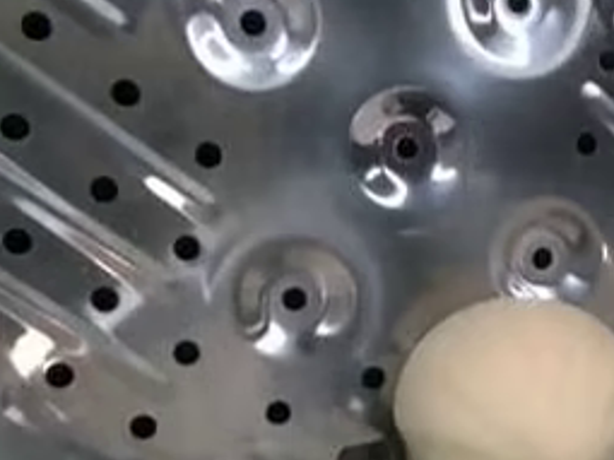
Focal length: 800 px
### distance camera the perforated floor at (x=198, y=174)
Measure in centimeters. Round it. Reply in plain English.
It's 22 cm away.

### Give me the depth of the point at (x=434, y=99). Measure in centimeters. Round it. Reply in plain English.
About 22 cm.

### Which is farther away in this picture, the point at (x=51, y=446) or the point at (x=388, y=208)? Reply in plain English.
The more distant is the point at (x=51, y=446).

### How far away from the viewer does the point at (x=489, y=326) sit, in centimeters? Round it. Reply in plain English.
About 23 cm from the camera.

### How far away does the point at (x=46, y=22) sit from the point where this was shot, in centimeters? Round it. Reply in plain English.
That's 21 cm.

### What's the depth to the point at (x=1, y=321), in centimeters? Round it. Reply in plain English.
22 cm from the camera.

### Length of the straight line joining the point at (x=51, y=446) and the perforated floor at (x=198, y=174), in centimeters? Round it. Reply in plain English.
Around 10 cm.

